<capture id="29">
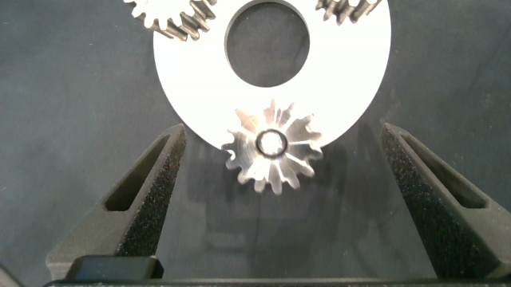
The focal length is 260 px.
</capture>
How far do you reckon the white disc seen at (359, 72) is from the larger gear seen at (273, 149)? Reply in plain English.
They're about 7.6 cm apart.
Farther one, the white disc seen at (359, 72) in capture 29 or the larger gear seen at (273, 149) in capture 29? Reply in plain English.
The white disc sits farther back.
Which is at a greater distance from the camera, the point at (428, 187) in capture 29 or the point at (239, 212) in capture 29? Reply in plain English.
The point at (239, 212) in capture 29 is the farther one.
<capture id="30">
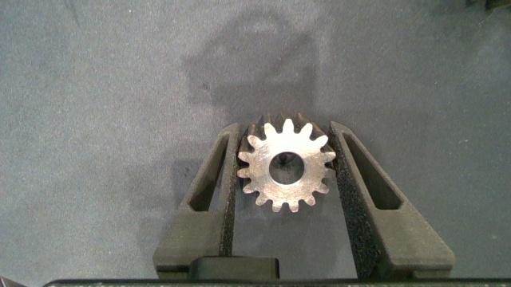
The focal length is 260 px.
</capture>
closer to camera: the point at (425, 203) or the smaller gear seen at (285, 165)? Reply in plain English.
The smaller gear seen at (285, 165), I think.
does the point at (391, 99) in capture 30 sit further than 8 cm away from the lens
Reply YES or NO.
YES
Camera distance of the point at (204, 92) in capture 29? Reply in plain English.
Its depth is about 16.1 cm.
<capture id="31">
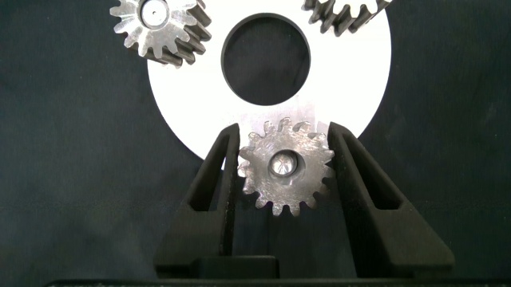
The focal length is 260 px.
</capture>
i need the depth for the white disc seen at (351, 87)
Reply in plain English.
The camera is 14.5 cm from the white disc seen at (351, 87).
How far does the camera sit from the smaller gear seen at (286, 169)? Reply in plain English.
The camera is 11.0 cm from the smaller gear seen at (286, 169).
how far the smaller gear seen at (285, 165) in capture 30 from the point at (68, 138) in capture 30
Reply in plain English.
That's roughly 10.9 cm.
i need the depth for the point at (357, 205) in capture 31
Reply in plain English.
Roughly 8.5 cm from the viewpoint.
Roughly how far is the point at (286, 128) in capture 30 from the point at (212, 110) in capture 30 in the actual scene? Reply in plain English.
My estimate is 4.1 cm.
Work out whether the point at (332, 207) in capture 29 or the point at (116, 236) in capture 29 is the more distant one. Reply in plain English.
It would be the point at (332, 207) in capture 29.
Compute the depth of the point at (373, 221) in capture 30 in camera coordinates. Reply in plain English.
The point at (373, 221) in capture 30 sits about 7.3 cm away.
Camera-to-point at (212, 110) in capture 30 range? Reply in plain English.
It's 12.5 cm away.
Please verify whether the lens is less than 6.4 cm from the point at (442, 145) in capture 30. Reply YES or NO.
NO
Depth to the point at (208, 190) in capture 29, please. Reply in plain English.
17.8 cm.
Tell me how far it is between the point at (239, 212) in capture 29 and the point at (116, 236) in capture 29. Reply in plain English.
Best guess: 11.4 cm.
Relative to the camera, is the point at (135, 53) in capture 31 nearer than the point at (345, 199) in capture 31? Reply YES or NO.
NO
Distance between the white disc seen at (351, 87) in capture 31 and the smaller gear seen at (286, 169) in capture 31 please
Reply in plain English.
About 6.8 cm apart.
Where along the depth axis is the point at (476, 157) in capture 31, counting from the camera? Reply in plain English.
It's about 15.2 cm away.
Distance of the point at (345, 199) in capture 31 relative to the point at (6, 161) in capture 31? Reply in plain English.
They're about 22.1 cm apart.
